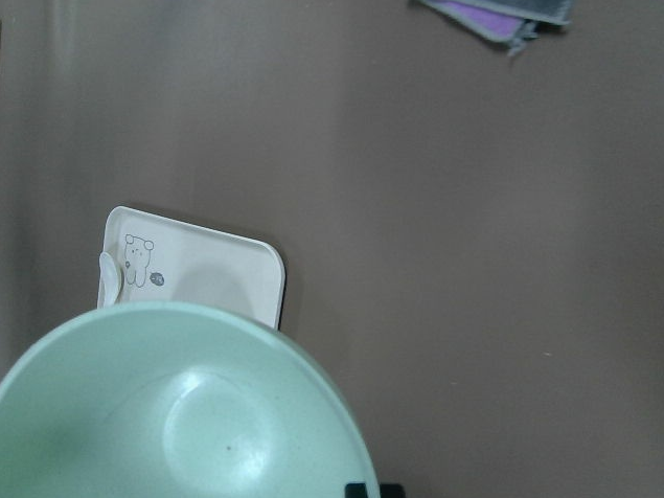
Give me the range from the camera to point column 430, row 302. Report lengths in cm. Digits only.

39.2

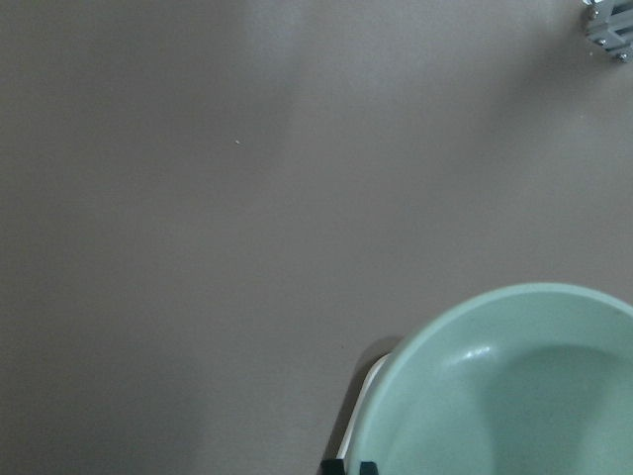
Give me the range from the camera to point column 288, row 287. Report lengths in cm. Digits only.

35.3

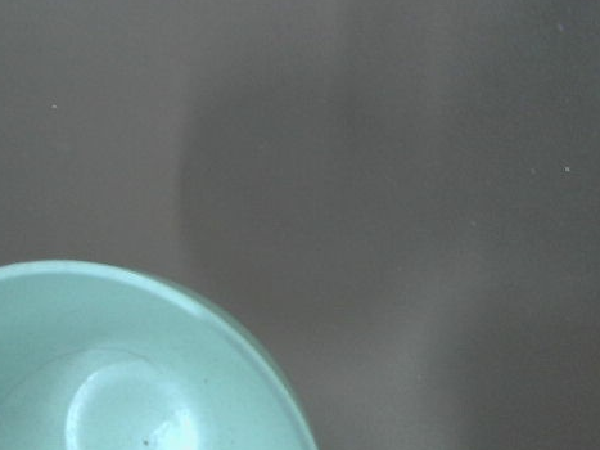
Give me the range from the camera to point column 88, row 399. Report lengths in cm. Digits only.

20.3

